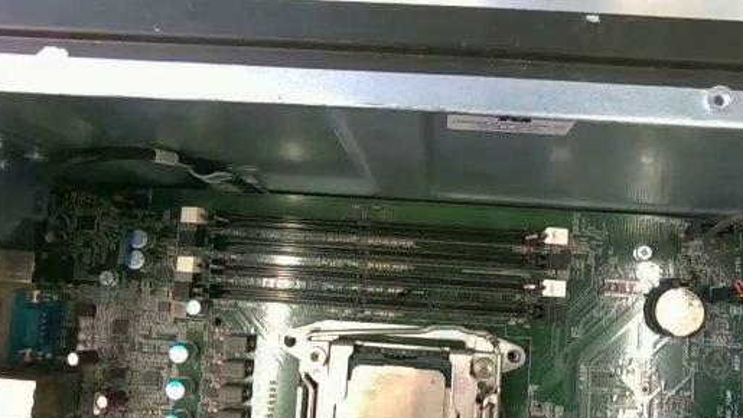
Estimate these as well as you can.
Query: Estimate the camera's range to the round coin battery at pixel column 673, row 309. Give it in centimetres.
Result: Looks like 23 centimetres.
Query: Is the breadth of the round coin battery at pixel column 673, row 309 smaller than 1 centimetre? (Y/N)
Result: N
